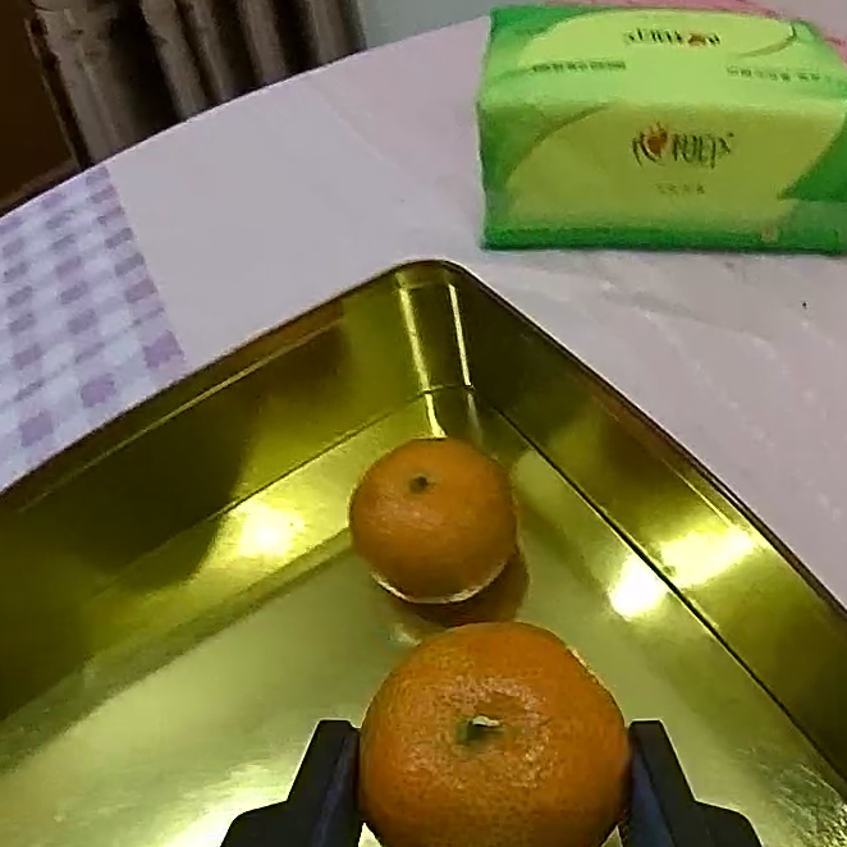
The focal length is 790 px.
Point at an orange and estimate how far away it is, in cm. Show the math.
Pixel: (490, 744)
Edge pixels: (360, 756), (627, 756)
Span in the image = 627 − 360 = 267 px
Real span ≈ 3.7 cm
Distance = focal length × real span ÷ span in the image = 790 × 3.7 ÷ 267 = 10.9 cm
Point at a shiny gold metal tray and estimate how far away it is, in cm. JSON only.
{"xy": [35, 732], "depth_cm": 17.9}
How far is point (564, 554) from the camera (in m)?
0.19
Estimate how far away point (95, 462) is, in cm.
17.1
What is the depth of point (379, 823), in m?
0.11
